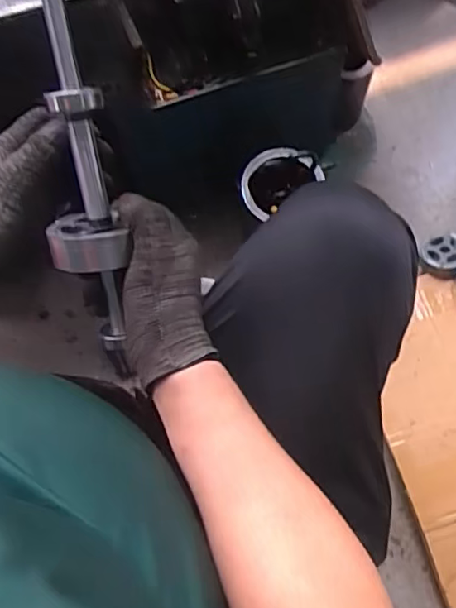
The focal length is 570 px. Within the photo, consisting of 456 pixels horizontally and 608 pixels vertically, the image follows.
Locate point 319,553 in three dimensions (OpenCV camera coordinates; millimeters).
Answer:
(56, 154, 335)

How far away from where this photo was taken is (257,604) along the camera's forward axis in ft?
1.08

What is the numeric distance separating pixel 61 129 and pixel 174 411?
25.8 cm

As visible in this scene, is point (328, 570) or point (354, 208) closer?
point (328, 570)

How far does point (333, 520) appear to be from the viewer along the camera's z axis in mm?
354

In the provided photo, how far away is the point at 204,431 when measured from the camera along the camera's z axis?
0.38 metres

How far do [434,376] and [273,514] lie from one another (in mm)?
563

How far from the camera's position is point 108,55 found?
680 mm

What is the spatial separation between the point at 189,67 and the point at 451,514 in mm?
713

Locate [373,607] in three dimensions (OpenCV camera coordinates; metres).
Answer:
(0.086, 0.179, 0.315)

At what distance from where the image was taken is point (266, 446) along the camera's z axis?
1.253 feet

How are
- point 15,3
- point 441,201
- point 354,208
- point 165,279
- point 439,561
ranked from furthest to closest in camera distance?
point 441,201
point 439,561
point 15,3
point 354,208
point 165,279

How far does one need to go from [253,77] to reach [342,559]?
635 millimetres

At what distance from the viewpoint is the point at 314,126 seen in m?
1.01

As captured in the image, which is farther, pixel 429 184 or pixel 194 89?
pixel 429 184

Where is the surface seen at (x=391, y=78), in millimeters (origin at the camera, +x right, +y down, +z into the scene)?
(309, -419, 1095)

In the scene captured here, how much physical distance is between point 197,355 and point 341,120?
75.8cm

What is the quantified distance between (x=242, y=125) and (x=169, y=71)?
151mm

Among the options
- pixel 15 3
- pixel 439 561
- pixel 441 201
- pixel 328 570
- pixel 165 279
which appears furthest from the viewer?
pixel 441 201

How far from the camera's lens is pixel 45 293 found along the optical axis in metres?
0.94

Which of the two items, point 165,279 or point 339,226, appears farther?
point 339,226

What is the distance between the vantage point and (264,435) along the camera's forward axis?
387mm

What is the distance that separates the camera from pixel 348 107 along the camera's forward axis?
1001 millimetres
